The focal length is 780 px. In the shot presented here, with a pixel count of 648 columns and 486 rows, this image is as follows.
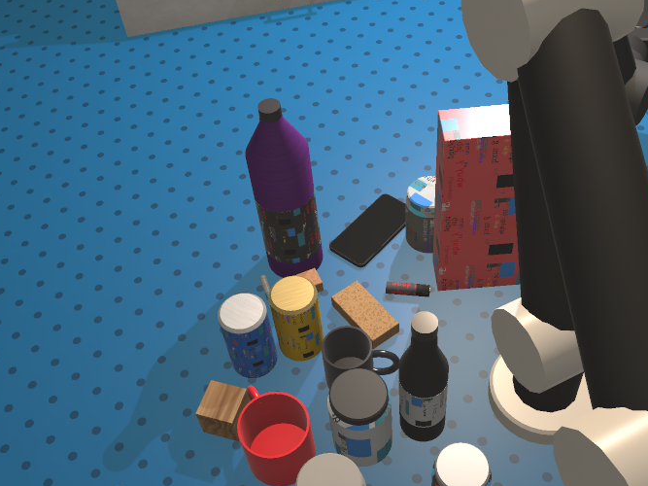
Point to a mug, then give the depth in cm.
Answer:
(275, 435), 104.8 cm

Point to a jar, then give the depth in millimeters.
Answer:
(360, 416), 922 millimeters

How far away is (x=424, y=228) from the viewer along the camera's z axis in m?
1.186

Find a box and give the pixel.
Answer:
(365,313)

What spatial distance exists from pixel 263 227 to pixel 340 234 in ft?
0.517

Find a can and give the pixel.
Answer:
(296,317)

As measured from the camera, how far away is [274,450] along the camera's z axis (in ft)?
3.393

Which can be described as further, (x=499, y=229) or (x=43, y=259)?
(x=43, y=259)

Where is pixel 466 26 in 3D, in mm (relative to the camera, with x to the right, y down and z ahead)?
(134, -203, 739)

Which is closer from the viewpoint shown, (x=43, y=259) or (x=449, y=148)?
(x=449, y=148)

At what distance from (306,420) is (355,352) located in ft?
0.476

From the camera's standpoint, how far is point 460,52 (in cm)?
155.8

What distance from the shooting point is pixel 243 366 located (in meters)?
1.087

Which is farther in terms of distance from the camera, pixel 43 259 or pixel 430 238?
pixel 43 259

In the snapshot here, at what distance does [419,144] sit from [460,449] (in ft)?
2.163

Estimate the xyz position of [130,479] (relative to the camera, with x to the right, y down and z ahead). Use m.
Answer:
(-0.254, 0.311, 1.028)

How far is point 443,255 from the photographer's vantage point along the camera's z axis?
112.0cm

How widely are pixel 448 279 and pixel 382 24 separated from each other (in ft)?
2.305

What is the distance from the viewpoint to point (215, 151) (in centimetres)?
143.1

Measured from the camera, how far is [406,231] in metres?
1.231

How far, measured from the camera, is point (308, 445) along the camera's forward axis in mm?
977
